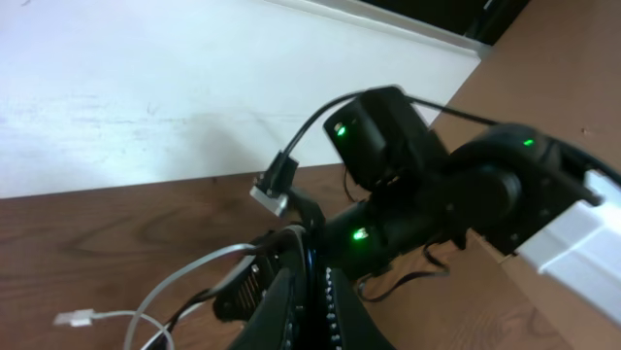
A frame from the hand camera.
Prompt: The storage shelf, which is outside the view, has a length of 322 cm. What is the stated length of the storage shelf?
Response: 322 cm

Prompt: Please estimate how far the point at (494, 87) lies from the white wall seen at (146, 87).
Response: Roughly 80.8 cm

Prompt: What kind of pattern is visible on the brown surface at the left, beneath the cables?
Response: The surface displays a wood-grain pattern with darker and lighter streaks.

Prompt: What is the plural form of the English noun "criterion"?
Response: The plural form of "criterion" is "criteria".

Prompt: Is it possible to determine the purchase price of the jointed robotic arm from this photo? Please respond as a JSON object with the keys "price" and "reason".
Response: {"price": null, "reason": "The purchase price cannot be determined from the photo."}

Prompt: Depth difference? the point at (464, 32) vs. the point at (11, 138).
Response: Roughly 42.9 cm

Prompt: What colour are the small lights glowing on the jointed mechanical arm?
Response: The small lights are green.

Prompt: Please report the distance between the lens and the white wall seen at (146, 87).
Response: Roughly 43.9 cm

